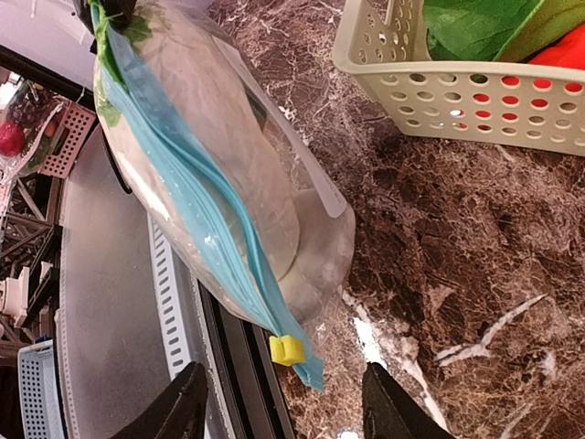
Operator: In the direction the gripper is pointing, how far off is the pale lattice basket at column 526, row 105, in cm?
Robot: 5.9 centimetres from the fingertips.
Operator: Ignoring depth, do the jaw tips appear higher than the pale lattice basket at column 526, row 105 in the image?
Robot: No.
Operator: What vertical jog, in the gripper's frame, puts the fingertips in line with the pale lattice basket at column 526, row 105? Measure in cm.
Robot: The up/down offset of the pale lattice basket at column 526, row 105 from the tool axis, in the gripper's frame, is 8.8 centimetres up.
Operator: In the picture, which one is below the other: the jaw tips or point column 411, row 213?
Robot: The jaw tips appear below point column 411, row 213 in the picture.
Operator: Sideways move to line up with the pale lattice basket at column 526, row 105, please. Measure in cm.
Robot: 11.2 centimetres right to line up with the pale lattice basket at column 526, row 105.
